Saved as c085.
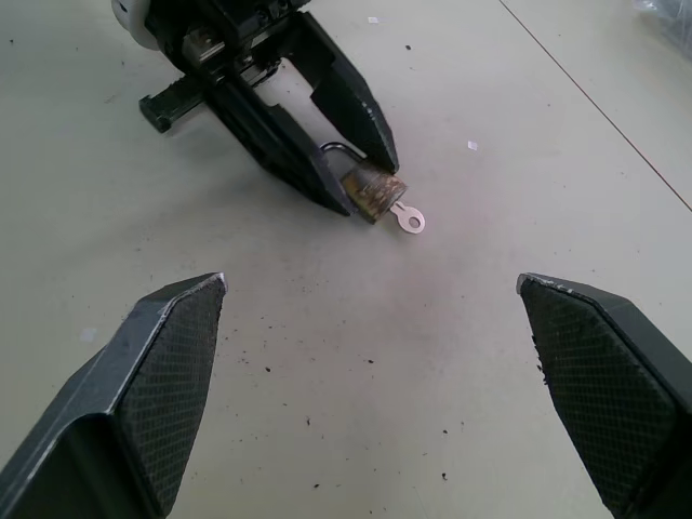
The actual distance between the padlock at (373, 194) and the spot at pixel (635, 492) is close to 5.5 inches.
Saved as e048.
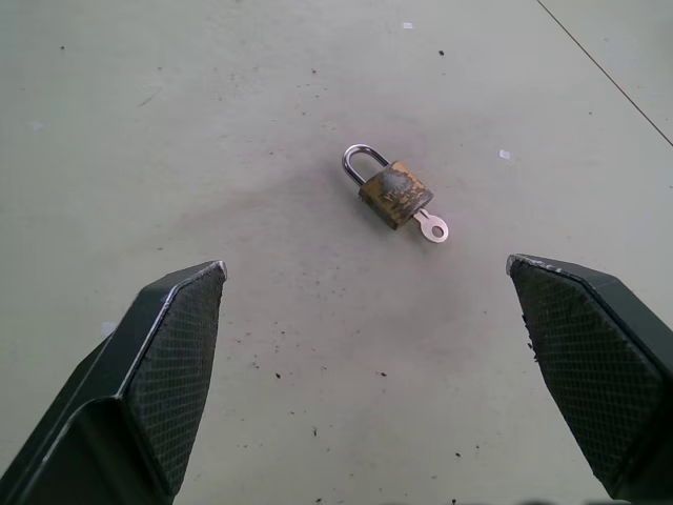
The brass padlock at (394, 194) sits 7.0 inches from the camera.
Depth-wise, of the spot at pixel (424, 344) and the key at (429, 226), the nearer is the spot at pixel (424, 344).
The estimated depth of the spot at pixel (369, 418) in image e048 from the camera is 5.7 inches.
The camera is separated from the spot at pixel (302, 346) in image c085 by 6.4 inches.
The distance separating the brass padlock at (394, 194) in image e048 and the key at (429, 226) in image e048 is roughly 0.8 inches.
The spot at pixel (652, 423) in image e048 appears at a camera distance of 2.4 inches.
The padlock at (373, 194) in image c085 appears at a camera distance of 7.3 inches.
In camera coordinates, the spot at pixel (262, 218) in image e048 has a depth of 6.9 inches.
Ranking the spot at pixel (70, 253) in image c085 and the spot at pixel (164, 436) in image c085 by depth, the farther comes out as the spot at pixel (70, 253) in image c085.
